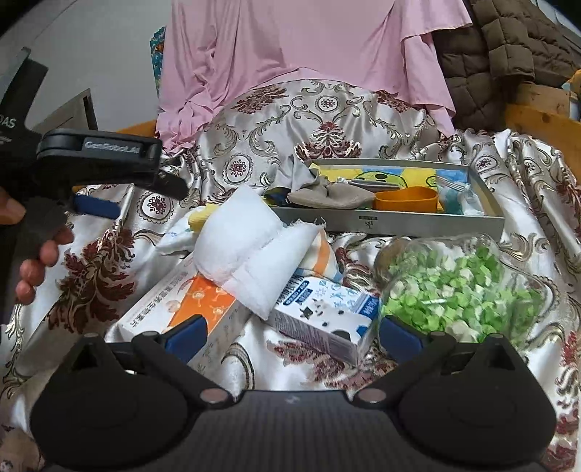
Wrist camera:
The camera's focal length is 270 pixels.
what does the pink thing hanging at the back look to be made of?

It looks like soft woven fabric.

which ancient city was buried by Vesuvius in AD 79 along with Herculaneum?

Pompeii

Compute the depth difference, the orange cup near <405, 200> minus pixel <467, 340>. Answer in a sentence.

The gap is 18.7 cm.

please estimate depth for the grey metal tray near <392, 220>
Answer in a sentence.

The camera is 31.3 cm from the grey metal tray near <392, 220>.

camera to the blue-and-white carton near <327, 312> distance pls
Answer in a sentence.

I'd say 21.7 cm.

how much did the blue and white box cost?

Can't tell the price of that box from the photo.

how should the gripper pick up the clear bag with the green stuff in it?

Grip it gently and lift slowly so the thin bag doesn't tear or spill.

